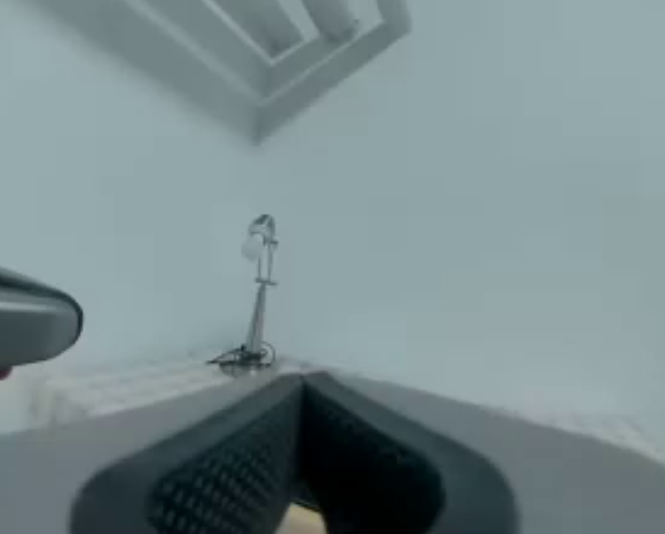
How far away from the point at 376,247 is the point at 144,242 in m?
0.637

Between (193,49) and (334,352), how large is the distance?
3.238ft

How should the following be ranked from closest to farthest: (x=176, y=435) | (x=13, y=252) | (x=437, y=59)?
(x=176, y=435) → (x=13, y=252) → (x=437, y=59)

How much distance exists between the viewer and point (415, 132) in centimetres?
103.8

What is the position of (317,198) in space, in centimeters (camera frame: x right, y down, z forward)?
(-4.5, -21.4, 113.6)

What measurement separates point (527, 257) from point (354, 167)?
1.838 ft

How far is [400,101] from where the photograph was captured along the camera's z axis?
1.058 m

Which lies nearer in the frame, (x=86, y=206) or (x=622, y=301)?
(x=86, y=206)

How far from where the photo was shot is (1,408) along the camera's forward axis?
0.543 metres

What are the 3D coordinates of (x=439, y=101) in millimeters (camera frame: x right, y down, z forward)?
(335, -491, 1014)

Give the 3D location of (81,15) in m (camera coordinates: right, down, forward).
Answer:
(-0.551, -0.529, 0.568)

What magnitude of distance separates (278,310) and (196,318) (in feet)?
0.842

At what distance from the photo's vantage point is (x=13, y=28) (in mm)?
449

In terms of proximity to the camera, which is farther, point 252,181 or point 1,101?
point 252,181

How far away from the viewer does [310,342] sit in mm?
1116

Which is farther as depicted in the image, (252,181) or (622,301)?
(252,181)

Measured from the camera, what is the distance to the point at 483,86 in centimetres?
97.1

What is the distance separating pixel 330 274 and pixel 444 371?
42.3 centimetres

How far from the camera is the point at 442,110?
1.013 meters

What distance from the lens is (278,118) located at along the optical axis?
1.204 meters

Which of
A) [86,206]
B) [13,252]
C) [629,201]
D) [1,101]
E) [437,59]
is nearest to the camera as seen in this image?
[1,101]

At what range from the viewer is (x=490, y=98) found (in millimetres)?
963
